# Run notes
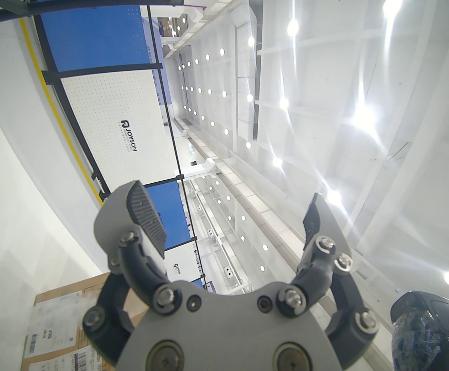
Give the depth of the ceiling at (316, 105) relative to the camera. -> 3.86 m
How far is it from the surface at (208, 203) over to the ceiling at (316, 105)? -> 6.07 m
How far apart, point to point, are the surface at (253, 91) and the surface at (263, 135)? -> 1.41 m
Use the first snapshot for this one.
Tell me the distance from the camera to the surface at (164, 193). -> 2.61 m
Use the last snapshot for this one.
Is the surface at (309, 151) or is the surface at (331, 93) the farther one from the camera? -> The surface at (309, 151)
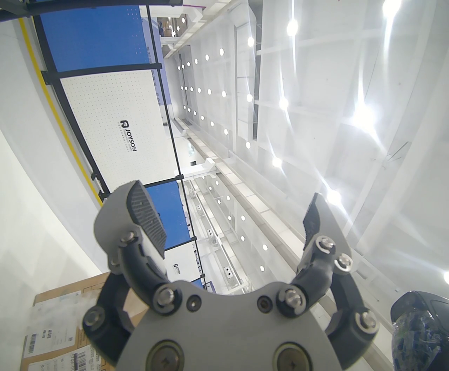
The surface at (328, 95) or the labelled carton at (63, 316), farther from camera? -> The surface at (328, 95)
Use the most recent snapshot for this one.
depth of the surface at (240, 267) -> 6.56 m
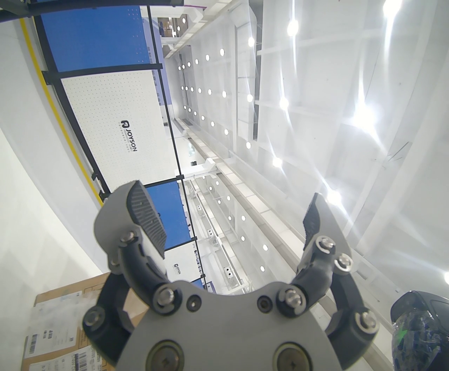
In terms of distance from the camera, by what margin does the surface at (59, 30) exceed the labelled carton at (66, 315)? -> 1.13 m
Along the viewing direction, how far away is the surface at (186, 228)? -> 3.13 m
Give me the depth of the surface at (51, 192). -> 1.36 m
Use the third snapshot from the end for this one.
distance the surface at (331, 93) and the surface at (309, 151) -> 1.41 m
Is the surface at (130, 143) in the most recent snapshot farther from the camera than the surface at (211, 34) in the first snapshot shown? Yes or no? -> No
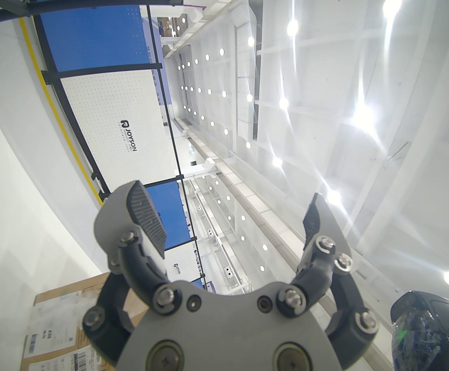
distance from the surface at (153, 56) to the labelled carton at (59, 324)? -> 2.47 m
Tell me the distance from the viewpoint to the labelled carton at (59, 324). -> 0.27 m
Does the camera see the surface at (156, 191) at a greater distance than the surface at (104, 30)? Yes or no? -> Yes
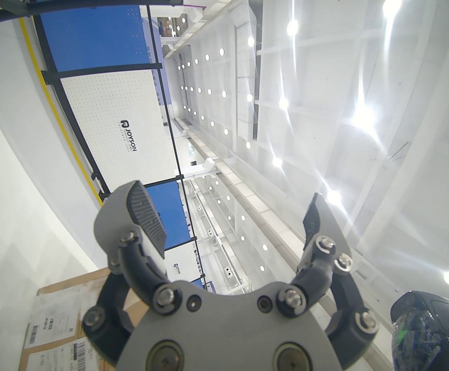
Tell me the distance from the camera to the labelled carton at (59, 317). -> 0.28 m
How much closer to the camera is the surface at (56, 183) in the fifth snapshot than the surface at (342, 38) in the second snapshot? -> 1.43 m
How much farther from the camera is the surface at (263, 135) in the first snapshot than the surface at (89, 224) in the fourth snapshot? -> 3.85 m
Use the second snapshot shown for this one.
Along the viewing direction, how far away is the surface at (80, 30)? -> 1.47 m
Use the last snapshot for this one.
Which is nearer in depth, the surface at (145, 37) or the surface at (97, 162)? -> The surface at (145, 37)
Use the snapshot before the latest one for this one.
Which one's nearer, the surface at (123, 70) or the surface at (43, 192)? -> The surface at (43, 192)
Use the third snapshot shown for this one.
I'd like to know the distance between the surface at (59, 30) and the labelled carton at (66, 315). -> 2.47 m
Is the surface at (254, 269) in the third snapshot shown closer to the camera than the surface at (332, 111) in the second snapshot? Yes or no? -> No
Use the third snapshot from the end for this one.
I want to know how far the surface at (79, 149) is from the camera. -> 1.80 m
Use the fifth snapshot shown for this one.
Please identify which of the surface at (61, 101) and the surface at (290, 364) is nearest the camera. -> The surface at (290, 364)
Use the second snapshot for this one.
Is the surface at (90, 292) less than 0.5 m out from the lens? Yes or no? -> Yes
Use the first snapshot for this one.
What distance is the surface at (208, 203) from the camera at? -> 8.36 m
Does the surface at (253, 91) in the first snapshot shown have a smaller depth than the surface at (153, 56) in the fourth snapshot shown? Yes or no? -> No
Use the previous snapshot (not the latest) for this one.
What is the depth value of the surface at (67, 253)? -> 0.45 m
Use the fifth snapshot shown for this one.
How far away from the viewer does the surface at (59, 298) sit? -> 0.30 m
